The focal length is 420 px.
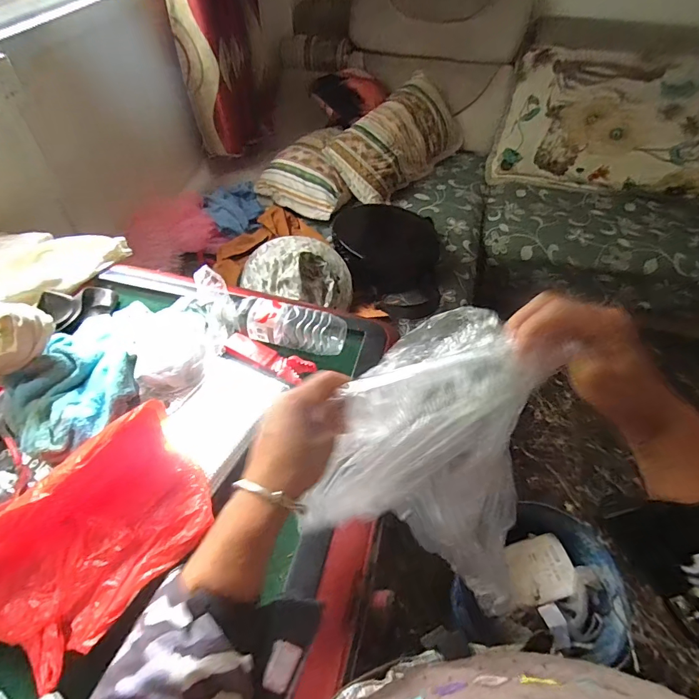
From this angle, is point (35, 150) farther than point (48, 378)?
Yes

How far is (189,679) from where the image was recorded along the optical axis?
9.08 inches

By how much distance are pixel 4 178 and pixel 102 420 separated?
3.027ft

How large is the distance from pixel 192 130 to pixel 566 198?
143.7 centimetres

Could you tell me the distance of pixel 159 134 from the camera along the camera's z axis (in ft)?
4.342

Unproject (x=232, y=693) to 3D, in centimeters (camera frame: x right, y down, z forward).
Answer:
(-6.7, 19.6, 24.1)

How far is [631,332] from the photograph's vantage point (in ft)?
0.960

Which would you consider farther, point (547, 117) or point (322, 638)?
point (547, 117)

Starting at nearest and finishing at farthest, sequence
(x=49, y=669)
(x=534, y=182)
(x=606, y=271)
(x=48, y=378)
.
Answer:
(x=49, y=669), (x=48, y=378), (x=606, y=271), (x=534, y=182)

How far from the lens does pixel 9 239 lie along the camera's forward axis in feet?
2.711

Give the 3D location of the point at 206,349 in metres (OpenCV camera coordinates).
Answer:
(-0.229, -0.001, 0.678)

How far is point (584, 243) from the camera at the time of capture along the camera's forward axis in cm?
154.8

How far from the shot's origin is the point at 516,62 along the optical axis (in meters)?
1.772

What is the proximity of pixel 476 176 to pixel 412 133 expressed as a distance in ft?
1.133

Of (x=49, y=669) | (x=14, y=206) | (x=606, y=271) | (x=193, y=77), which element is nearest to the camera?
(x=49, y=669)

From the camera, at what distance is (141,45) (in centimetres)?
118.3

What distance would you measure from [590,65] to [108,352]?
2.232 meters

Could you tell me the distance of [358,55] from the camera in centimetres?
183.8

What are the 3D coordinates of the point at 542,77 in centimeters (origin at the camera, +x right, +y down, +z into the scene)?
(74.3, -104.8, 162.9)

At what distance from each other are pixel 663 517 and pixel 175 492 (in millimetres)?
481

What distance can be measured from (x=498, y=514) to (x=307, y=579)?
0.755ft

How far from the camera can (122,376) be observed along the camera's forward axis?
59.2 centimetres
